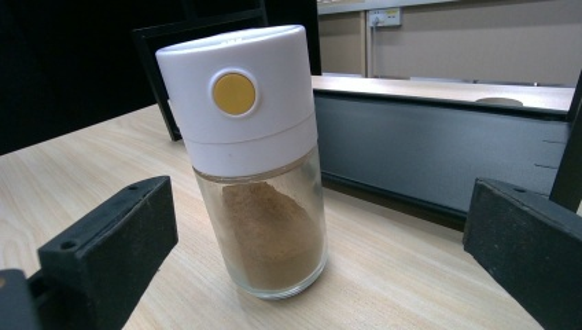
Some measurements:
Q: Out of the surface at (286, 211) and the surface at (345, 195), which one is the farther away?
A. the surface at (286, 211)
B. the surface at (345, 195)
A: B. the surface at (345, 195)
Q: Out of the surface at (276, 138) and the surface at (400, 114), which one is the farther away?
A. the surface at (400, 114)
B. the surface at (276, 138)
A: A. the surface at (400, 114)
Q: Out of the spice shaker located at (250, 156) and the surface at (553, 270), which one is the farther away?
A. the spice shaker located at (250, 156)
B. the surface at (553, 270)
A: A. the spice shaker located at (250, 156)
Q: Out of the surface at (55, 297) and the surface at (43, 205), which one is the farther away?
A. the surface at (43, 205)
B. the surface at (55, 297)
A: A. the surface at (43, 205)
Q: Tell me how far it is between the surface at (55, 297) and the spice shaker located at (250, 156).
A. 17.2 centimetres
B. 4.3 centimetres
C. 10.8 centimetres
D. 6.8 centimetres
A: D. 6.8 centimetres
